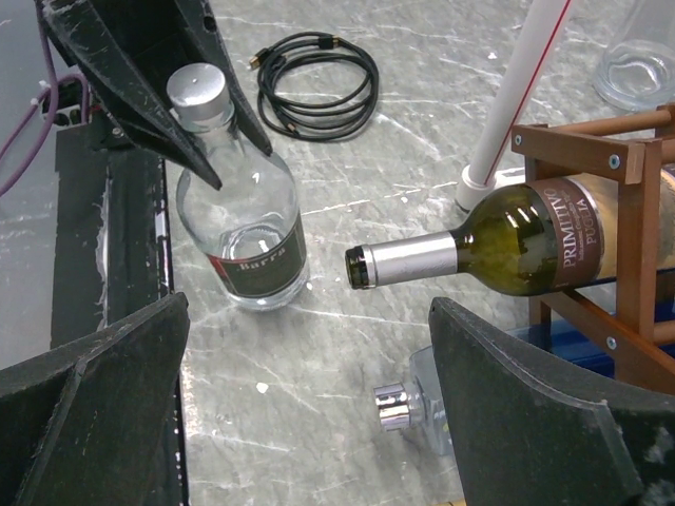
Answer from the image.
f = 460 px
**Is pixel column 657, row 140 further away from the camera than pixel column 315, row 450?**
no

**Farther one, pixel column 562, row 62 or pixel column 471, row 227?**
My answer is pixel column 562, row 62.

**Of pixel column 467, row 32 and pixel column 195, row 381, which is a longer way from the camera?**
The more distant is pixel column 467, row 32.

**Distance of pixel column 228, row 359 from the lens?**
It's 16.6 in away.

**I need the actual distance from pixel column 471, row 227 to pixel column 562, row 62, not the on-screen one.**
Just about 16.9 in.

